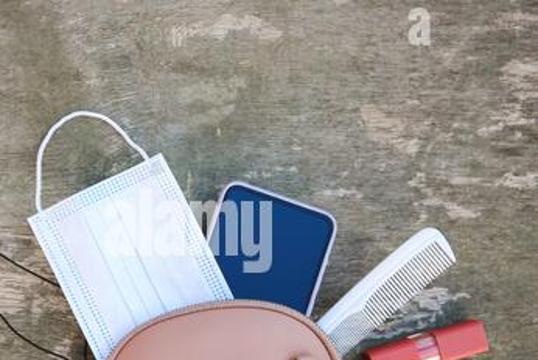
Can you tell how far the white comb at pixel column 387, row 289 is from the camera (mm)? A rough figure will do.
767 mm
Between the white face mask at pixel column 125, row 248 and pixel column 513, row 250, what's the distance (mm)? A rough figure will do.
252 mm
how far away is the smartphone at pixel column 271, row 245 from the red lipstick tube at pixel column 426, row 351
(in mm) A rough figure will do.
118 mm
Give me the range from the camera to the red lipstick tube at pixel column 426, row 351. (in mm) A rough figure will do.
760 mm
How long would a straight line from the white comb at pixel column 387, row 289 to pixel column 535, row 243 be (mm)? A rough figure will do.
105 mm
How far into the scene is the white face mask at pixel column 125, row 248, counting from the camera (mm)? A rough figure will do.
764 mm
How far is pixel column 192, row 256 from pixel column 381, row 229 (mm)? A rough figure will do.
126 mm
